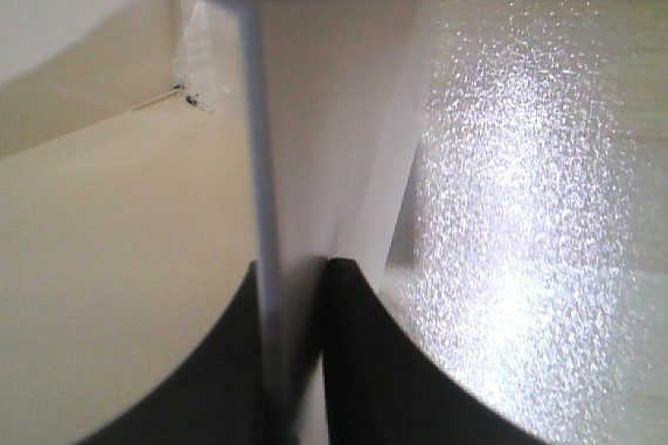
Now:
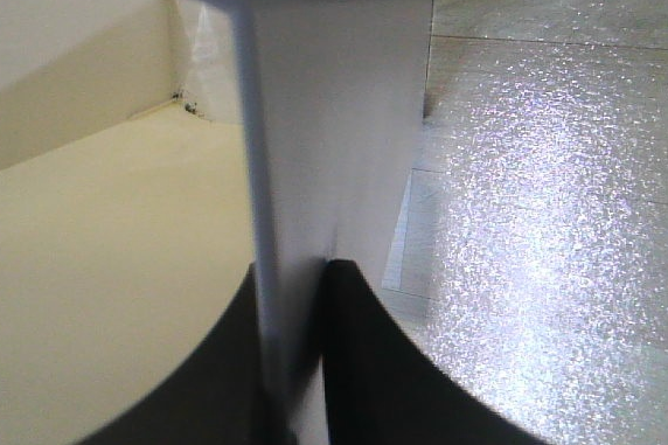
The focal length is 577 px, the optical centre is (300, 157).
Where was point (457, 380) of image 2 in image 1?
[444, 317]
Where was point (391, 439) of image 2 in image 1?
on the gripper
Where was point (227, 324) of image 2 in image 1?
on the gripper
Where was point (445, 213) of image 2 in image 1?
[425, 164]
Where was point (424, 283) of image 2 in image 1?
[409, 230]
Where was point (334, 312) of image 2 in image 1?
on the gripper
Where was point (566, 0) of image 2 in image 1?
out of view
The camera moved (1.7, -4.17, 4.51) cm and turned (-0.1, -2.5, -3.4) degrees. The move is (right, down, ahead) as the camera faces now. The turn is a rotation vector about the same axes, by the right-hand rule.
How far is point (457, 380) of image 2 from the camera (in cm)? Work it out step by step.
Same point in image 1: (444, 317)
Lens distortion: small
With the camera's turn undone = (444, 317) rotated by (0.1, 2.5, 3.4) degrees = (461, 327)
Parallax in y = 327 − 380 = -53 px
Pixels from centre = 327 − 157 = 170 px
Depth = (focal length × move down − pixels from centre × move ahead) ÷ parallax = (577 × (-4.17) − 170 × 4.51) ÷ (-53) = (-2406.09 − 766.7) ÷ (-53) = -3172.79 ÷ (-53) = 59.9 cm
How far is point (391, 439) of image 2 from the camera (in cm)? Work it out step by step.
Same point in image 1: it moves with the camera, so can't triangulate
Estimated depth ≈ 6.0 cm
